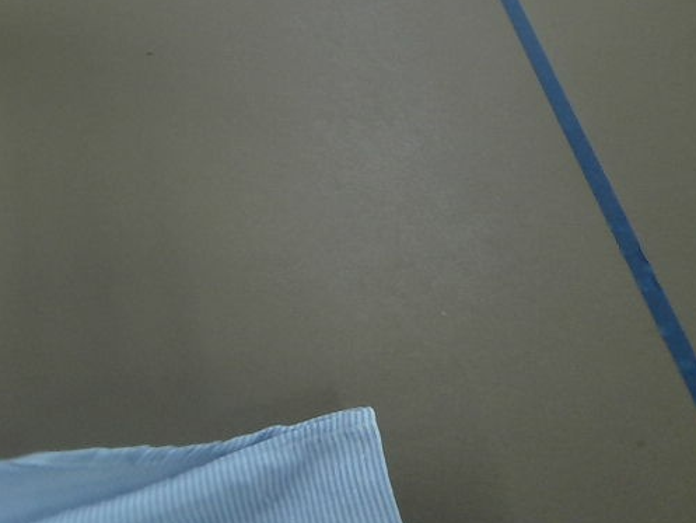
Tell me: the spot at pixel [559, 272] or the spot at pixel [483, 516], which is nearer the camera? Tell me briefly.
The spot at pixel [483, 516], by the look of it.
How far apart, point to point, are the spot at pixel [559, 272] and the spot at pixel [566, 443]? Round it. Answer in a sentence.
I get 8 centimeters.
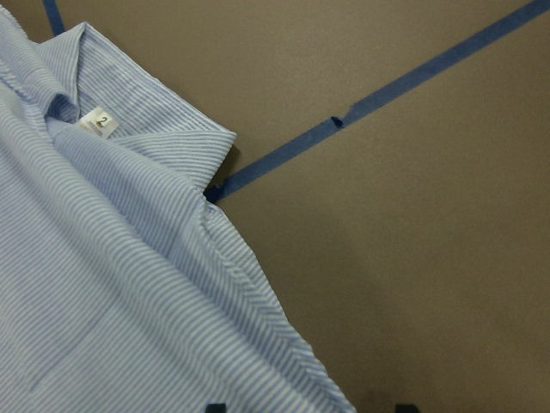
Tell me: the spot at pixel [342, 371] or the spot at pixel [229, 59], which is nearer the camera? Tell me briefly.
The spot at pixel [342, 371], by the look of it.
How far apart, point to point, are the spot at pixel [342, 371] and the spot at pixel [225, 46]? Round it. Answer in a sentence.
I get 20 centimeters.
